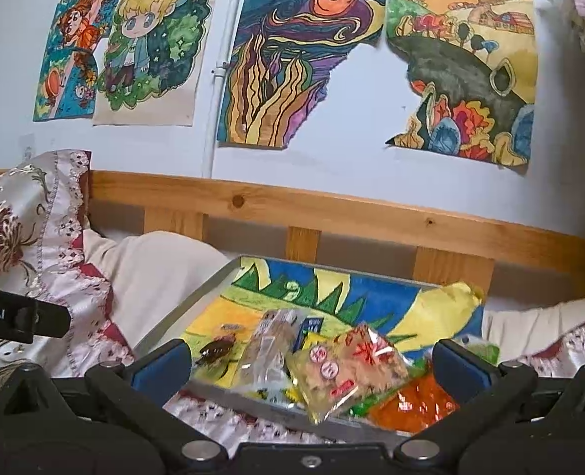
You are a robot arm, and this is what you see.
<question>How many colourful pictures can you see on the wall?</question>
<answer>There are four colourful pictures on the wall.</answer>
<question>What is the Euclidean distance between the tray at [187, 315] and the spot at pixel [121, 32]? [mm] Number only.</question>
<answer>623</answer>
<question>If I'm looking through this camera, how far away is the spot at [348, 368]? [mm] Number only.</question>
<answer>308</answer>
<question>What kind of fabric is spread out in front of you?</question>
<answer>It is a pale fabric with a reddish floral pattern.</answer>
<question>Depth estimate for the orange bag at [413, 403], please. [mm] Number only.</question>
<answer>291</answer>
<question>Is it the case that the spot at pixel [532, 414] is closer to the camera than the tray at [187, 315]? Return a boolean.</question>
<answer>True</answer>
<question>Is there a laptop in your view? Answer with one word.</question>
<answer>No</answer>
